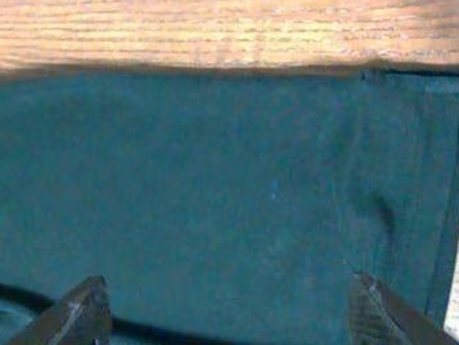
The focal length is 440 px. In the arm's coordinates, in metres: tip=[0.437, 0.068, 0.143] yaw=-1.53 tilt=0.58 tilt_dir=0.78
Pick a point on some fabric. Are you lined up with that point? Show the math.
Fabric: pixel (212, 189)
Going straight down, the gripper lands at: (339, 214)
Error right in the image: about -0.075 m
Error up in the image: about 0.009 m
Image right, in the arm's axes = (cos(yaw), sin(yaw)) = (cos(-1.53), sin(-1.53)) = (0.041, -0.999)
Image up, in the arm's axes = (-sin(yaw), cos(yaw)) = (0.999, 0.041)
Move = error right * image right + error up * image up = -0.075 * (0.041, -0.999) + 0.009 * (0.999, 0.041) = (0.006, 0.075) m
Goal = tip + move = (0.437, 0.068) + (0.006, 0.075) = (0.443, 0.143) m
Length of the move = sqrt(0.006^2 + 0.075^2) = 0.075 m
Lined up (within 0.02 m)? 0.075 >= 0.02, so no
